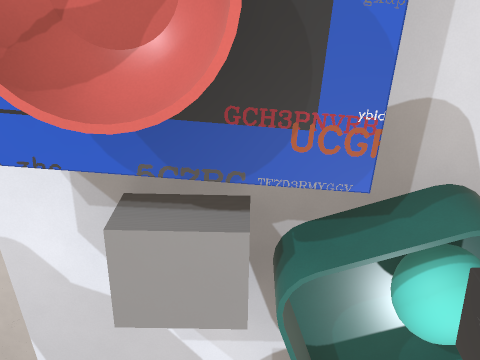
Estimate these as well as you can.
**Check whether the end effector's approach axis comes within 1.9 centimeters of the block @ (179, 261). Return a boolean.**
false

**Straight-line distance, gripper fingertips to the box @ (256, 110) (centimeters)? Leave out the unit.**
8.1

**In 3D, how far are the fingertips from the tray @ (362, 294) (centimeters)? Leave out the unit.**
14.3

